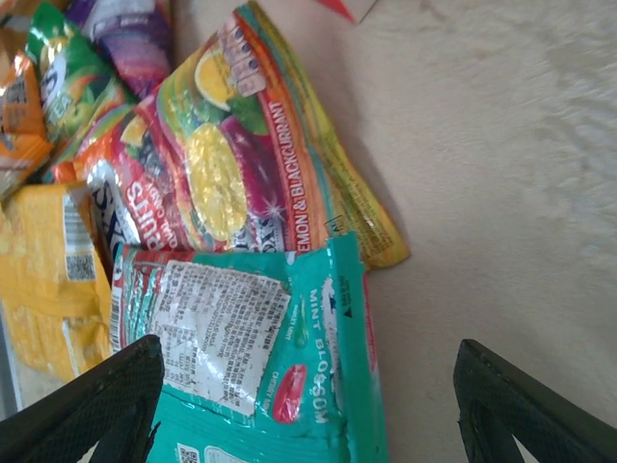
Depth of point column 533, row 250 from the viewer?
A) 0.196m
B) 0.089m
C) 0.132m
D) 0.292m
C
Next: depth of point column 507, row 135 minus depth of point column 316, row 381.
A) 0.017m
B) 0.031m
B
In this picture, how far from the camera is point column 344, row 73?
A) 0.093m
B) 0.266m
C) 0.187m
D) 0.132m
C
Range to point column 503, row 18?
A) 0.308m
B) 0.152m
B
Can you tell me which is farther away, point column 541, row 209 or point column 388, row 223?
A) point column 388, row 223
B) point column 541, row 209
A
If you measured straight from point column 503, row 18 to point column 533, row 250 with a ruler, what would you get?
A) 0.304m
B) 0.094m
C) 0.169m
B
